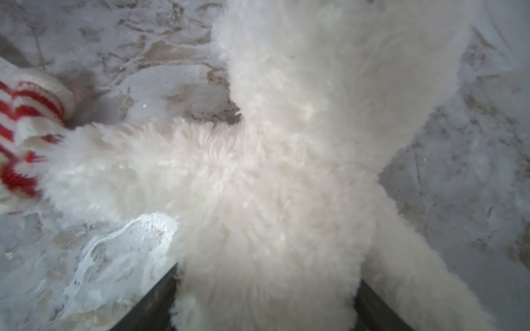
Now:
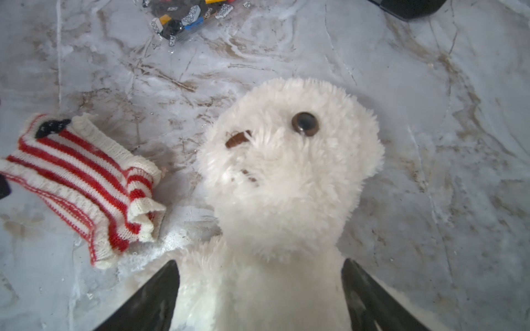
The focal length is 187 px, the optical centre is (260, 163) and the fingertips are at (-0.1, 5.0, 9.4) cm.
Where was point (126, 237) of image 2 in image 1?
[30, 174]
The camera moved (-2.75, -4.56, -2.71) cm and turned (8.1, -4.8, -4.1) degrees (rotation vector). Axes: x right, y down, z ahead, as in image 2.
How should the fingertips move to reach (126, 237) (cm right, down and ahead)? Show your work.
In image 1: (30, 174)
Lens distortion: small
Without the rotation = (30, 174) rotated by (-8.1, 4.8, 4.1) degrees = (62, 184)
Parallax in x = 62 - 126 = -64 px
Pixels from centre = 62 - 260 = -198 px
Depth = (focal length · move right - pixels from centre · move ahead) / parallax = (187 · (-2.75) - (-198) · (-2.71)) / (-64) = (-514.25 - 536.58) / (-64) = -1050.83 / (-64) = 16.4 cm
Right of the camera ≈ -11.8 cm
Down from the camera ≈ 6.2 cm
Offset = (right, down, depth) - fingertips = (-11.8, 6.2, 16.4) - (-0.1, 5.0, 9.4) = (-11.7, 1.2, 7.0) cm
Between the fingers? no
